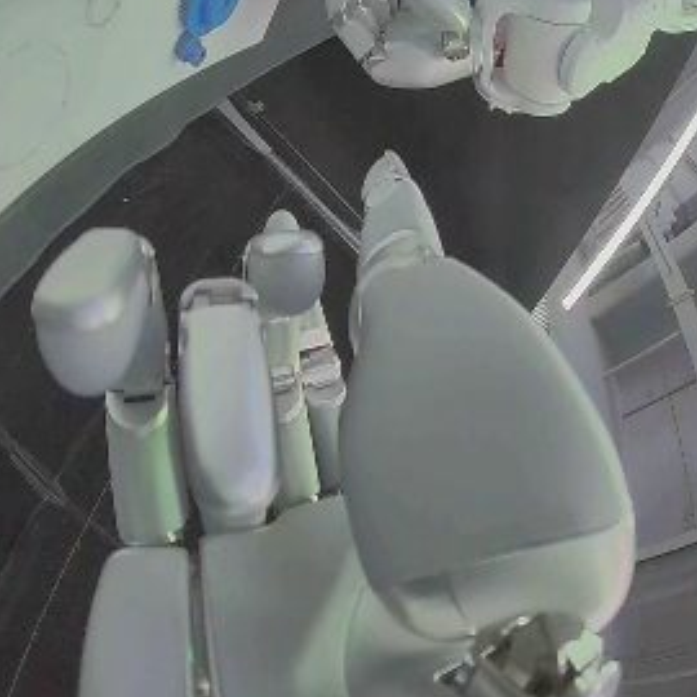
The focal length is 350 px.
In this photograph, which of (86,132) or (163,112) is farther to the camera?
(163,112)

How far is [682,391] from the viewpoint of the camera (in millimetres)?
1953

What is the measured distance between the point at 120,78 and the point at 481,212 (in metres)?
1.209

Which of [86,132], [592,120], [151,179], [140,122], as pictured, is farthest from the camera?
[592,120]

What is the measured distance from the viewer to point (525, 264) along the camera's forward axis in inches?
49.78

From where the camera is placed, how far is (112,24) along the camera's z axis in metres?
0.145

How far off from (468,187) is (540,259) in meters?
0.414

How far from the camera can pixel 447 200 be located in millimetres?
1152

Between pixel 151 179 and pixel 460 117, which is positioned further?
pixel 460 117

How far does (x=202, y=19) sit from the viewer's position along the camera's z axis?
20.3 centimetres

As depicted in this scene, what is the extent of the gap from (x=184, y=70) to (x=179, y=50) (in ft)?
0.148

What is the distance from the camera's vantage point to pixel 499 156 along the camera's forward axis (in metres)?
1.064

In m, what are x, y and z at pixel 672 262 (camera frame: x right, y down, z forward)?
(2.401, -0.429, 1.837)

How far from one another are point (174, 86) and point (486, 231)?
3.859 feet

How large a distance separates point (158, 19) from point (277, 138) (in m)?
0.809

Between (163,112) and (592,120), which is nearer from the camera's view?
(163,112)

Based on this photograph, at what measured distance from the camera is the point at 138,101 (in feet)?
0.739

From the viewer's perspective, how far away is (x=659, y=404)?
2091 millimetres

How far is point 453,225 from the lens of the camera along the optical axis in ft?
3.938

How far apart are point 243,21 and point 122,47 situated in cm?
17.5

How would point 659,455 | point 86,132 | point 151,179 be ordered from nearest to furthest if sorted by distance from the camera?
point 86,132 → point 151,179 → point 659,455

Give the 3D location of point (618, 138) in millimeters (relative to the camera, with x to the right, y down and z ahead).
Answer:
(1054, -631, 985)

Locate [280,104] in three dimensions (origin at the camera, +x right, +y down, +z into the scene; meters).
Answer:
(-0.223, -0.595, 0.952)
